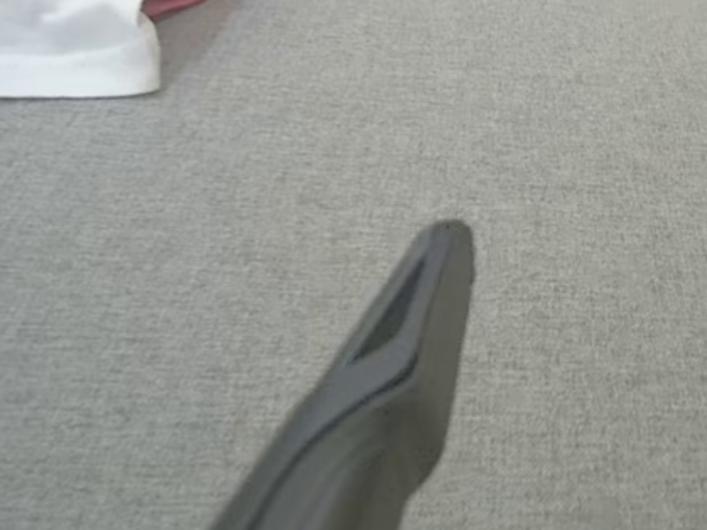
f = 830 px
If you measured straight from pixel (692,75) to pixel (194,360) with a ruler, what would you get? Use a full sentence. Pixel (692,75) and pixel (194,360) are 20.1 cm apart.
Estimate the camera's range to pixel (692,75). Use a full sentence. As far as I can tell, pixel (692,75) is 29.2 cm from the camera.
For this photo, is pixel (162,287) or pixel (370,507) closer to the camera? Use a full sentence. Looking at pixel (162,287) and pixel (370,507), what sits nearer the lens is pixel (370,507).
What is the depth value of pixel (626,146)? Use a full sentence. The depth of pixel (626,146) is 26.0 cm.
